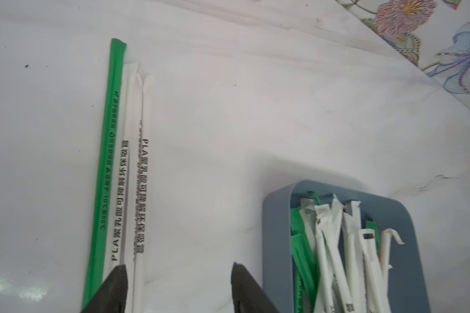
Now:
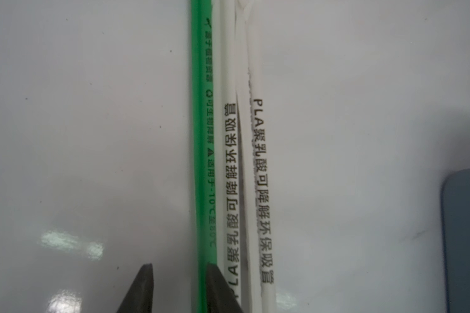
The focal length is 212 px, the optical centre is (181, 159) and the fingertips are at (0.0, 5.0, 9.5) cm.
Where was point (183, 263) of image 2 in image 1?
[82, 238]
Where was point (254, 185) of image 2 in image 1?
[136, 190]
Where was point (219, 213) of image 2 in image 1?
[110, 207]
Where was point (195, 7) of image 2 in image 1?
[110, 83]
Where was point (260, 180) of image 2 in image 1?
[141, 188]
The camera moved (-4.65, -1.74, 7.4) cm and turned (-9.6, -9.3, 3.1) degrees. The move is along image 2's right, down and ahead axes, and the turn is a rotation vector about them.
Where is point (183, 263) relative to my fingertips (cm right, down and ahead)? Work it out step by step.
In image 1: (82, 238)
Lens distortion: small
Without the rotation = (82, 238) rotated by (9.6, 9.3, -3.1) degrees = (128, 200)
Parallax in y = 200 - 263 = -63 px
Pixels from centre = 200 - 159 = 41 px
Depth = (focal length * move down - pixels from centre * move ahead) / parallax = (212 * (-1.74) - 41 * 7.4) / (-63) = (-368.88 - 303.4) / (-63) = -672.28 / (-63) = 10.7 cm
Right of the camera ~ 0.1 cm
Down from the camera ~ 4.9 cm
Offset = (right, down, depth) - fingertips = (0.1, 4.9, 10.7) - (0.0, 5.0, 9.5) = (0.1, -0.1, 1.2) cm
Between the fingers? maybe
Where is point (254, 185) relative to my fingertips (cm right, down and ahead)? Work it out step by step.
In image 1: (136, 190)
Lens distortion: small
Without the rotation = (136, 190) rotated by (9.6, 9.3, -3.1) degrees = (172, 155)
Parallax in x = 172 - 254 = -82 px
Pixels from centre = 172 - 181 = -9 px
Depth = (focal length * move right - pixels from centre * move ahead) / parallax = (212 * (-4.65) - (-9) * 7.4) / (-82) = (-985.8 - (-66.6)) / (-82) = -919.2 / (-82) = 11.2 cm
Right of the camera = (x - centre x) * depth / focal length = (254 - 181) * 11.2 / 212 = 3.9 cm
Down from the camera = (y - centre y) * depth / focal length = (185 - 159) * 11.2 / 212 = 1.4 cm
Offset = (right, down, depth) - fingertips = (3.9, 1.4, 11.2) - (0.0, 5.0, 9.5) = (3.9, -3.6, 1.7) cm
Between the fingers? no
